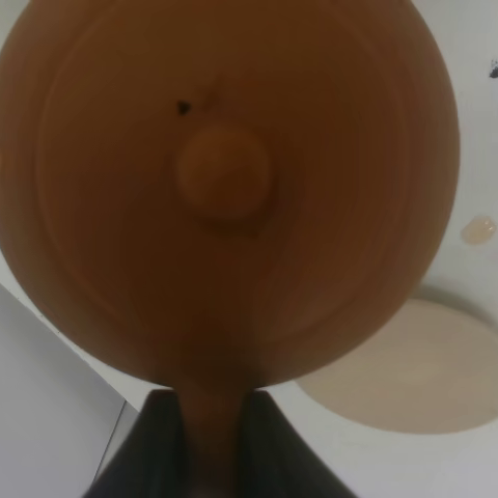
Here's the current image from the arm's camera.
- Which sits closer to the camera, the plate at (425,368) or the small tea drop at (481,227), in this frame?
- The small tea drop
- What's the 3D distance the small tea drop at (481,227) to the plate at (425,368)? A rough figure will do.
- 3 inches
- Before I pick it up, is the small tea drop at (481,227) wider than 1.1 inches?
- No
